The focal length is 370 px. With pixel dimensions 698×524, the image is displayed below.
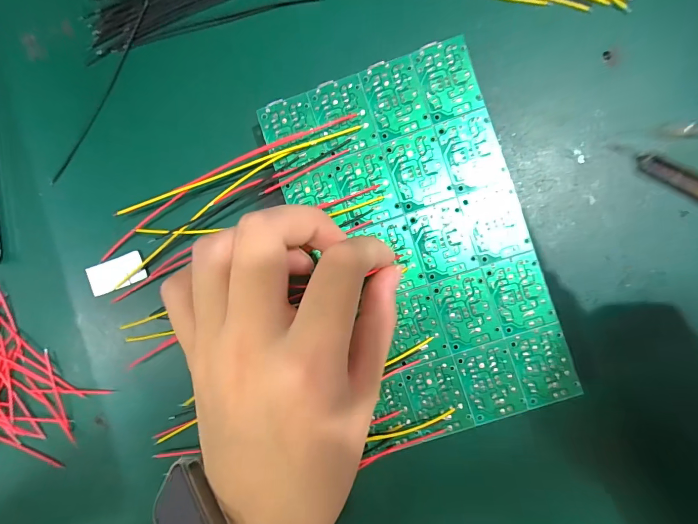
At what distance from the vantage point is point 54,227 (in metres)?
0.20

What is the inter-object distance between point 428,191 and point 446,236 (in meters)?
0.02

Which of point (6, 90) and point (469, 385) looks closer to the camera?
point (469, 385)

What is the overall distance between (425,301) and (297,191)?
3.17 inches

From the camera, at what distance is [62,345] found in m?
0.20

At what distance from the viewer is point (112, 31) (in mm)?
193

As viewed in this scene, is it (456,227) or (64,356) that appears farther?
(64,356)

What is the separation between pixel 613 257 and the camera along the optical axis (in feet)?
0.59

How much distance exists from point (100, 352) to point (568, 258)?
248mm

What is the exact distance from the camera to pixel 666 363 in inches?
7.31

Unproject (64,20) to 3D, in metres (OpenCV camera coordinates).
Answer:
(-0.149, -0.126, 0.192)

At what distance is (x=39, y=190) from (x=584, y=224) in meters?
0.28

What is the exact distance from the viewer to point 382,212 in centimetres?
17.4

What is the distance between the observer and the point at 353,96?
17.4 cm

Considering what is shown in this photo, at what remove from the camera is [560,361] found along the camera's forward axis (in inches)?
6.71

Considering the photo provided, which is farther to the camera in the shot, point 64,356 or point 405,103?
point 64,356

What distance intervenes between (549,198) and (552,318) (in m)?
0.06

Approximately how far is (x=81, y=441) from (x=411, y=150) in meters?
0.23

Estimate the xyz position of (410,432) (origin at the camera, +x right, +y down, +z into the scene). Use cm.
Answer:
(2.9, 8.1, 17.5)

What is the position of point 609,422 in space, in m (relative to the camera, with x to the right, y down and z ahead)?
(0.138, 0.085, 0.195)

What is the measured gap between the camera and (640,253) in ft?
0.59
